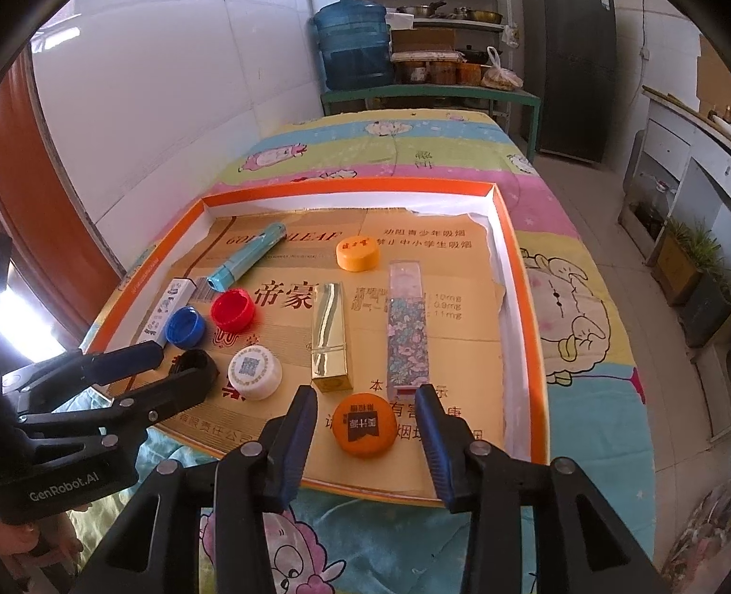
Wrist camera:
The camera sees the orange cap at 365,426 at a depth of 0.119 meters.
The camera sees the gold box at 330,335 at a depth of 0.146 meters.
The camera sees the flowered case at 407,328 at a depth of 0.141 meters.
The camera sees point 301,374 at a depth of 0.153 meters.
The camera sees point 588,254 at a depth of 0.195 meters.
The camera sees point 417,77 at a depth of 0.838 meters.
